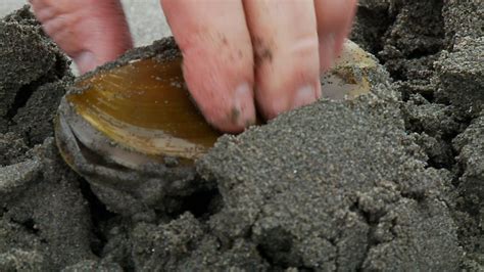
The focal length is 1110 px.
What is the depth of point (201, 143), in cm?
38.7
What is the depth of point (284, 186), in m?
0.37
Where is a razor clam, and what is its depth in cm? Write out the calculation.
Pixel: (156, 124)
Edges: (61, 148), (377, 65)
Apparent span = sqrt((377 - 61)^2 + (148 - 65)^2) = 327 px
True span: about 11.5 cm
Distance from the camera = focal length * true span / apparent span = 1110 * 11.5 / 327 = 39.0 cm
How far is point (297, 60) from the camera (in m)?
0.38
